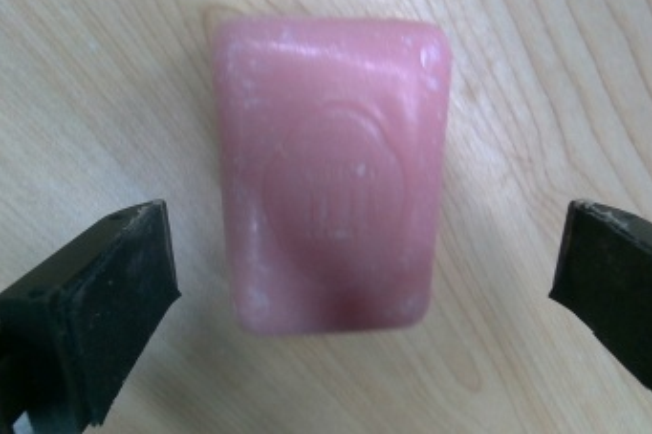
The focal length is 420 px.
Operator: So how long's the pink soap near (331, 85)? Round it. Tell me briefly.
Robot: It measures roughly 0.07 metres.
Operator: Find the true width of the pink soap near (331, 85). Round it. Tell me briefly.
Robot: That'd be about 0.05 metres.
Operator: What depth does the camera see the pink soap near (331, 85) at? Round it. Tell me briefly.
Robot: The camera is 0.08 metres from the pink soap near (331, 85).
